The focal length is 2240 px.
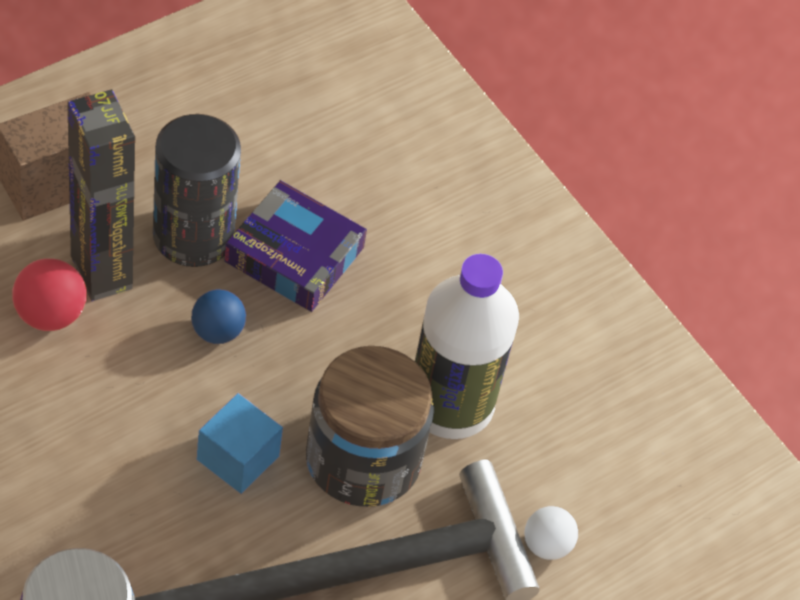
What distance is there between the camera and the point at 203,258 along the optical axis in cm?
179.3

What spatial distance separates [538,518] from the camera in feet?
5.471

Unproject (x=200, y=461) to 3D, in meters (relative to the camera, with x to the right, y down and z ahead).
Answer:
(-0.152, 0.123, 1.702)

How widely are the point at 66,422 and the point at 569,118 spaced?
1.276m

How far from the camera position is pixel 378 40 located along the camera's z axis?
196.4cm

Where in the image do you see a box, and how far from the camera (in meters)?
(101, 193), 1.664 meters

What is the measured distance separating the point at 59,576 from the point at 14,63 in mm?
1444

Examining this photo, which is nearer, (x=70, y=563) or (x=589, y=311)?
(x=70, y=563)

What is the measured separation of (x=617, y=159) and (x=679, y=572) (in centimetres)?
119.3

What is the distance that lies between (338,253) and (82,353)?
0.219m

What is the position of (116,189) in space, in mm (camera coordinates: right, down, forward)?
(-212, -82, 1669)

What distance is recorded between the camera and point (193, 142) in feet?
5.653

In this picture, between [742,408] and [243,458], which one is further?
[742,408]

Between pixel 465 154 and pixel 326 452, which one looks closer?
pixel 326 452

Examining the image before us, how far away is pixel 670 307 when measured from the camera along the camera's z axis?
8.862 feet

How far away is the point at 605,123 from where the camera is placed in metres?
2.854

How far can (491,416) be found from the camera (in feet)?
5.741

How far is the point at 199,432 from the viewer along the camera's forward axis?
167.0 cm
